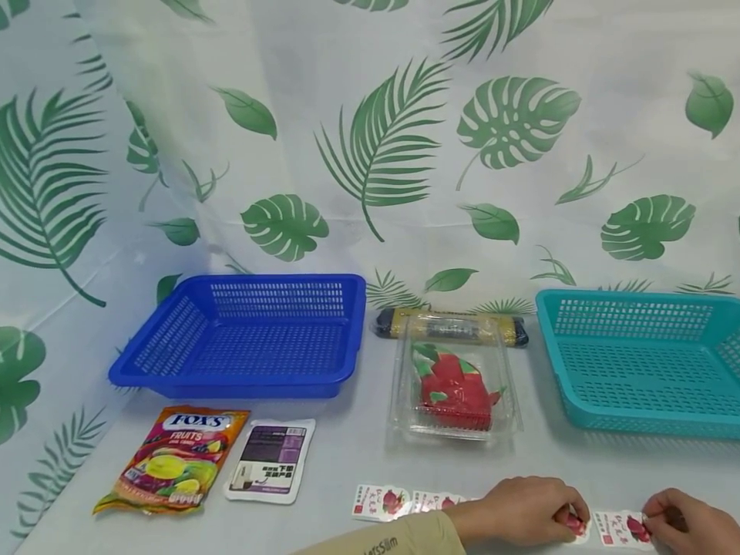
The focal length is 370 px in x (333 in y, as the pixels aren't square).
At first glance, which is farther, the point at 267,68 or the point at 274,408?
the point at 274,408

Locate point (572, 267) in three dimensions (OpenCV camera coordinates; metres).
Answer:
(0.354, -0.019, 0.624)

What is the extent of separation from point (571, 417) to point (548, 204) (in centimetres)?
35.9

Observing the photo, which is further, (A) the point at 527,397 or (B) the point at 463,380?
(A) the point at 527,397

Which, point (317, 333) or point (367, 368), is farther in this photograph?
point (317, 333)

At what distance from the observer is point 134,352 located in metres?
0.59

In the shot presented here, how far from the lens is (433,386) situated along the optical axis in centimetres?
51.1

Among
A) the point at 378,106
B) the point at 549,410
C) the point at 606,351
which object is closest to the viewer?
the point at 378,106

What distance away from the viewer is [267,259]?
69.5 cm

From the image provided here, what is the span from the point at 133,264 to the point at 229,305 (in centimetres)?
20.2

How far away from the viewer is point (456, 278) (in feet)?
2.21

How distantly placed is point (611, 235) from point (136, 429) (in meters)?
0.81

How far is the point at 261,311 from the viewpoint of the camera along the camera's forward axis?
772 millimetres

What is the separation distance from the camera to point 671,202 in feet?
1.69

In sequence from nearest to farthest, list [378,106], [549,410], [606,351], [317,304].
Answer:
1. [378,106]
2. [549,410]
3. [606,351]
4. [317,304]

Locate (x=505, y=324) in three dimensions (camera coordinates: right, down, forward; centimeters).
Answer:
(25.1, 9.8, 67.3)

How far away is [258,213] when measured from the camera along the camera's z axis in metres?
0.63

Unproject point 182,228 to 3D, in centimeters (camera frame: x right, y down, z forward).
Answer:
(-30.6, -8.9, 63.8)

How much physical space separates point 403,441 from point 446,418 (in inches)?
3.31

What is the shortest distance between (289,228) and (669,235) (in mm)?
623

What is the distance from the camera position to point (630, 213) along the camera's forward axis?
53.2cm

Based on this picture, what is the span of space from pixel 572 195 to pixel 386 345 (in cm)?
41.3

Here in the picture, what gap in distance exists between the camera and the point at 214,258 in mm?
758
